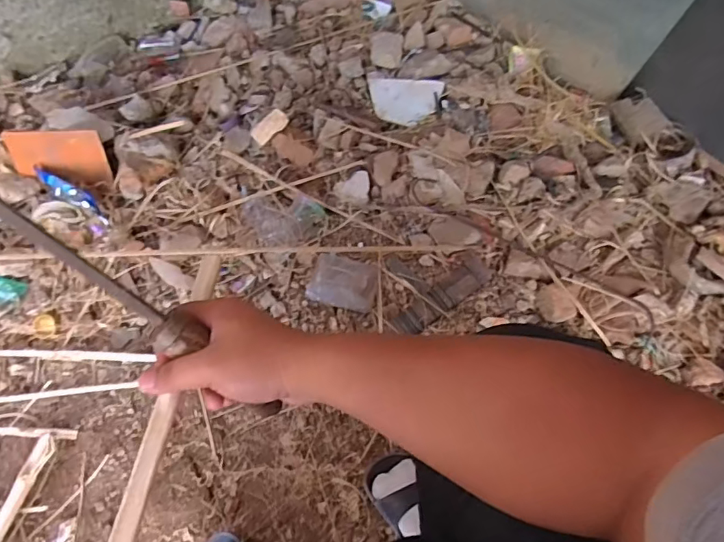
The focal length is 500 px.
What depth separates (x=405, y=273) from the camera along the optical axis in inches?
35.49

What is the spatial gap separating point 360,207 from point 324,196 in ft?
0.24

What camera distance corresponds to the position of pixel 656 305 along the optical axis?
0.78 m

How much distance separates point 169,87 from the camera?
1115 mm

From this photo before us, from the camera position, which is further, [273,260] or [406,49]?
[406,49]

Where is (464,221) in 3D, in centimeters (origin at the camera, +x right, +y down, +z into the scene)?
(19.0, -9.2, 92.1)

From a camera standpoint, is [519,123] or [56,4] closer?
[519,123]

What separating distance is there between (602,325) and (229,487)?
637 mm

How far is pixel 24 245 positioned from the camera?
3.027 ft

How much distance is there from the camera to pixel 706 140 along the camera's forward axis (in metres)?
0.90

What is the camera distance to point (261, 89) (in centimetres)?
112.1

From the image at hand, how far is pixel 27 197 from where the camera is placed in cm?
96.3

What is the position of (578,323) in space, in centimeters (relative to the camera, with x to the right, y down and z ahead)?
(35.9, 8.8, 82.5)

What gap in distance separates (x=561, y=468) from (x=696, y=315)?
646 millimetres

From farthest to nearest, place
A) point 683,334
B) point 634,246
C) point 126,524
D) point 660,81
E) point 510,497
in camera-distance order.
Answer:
point 660,81 > point 634,246 > point 683,334 > point 126,524 > point 510,497

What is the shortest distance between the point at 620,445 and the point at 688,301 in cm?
62.2

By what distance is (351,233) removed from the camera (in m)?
0.96

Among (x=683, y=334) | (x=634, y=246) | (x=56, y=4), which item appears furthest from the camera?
(x=56, y=4)

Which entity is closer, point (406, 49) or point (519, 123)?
point (519, 123)

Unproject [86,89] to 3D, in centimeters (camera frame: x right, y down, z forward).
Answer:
(-63.7, -41.9, 114.7)

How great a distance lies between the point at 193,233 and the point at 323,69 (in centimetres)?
49.4

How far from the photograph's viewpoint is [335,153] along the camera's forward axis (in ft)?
3.36

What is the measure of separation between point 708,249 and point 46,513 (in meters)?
1.13
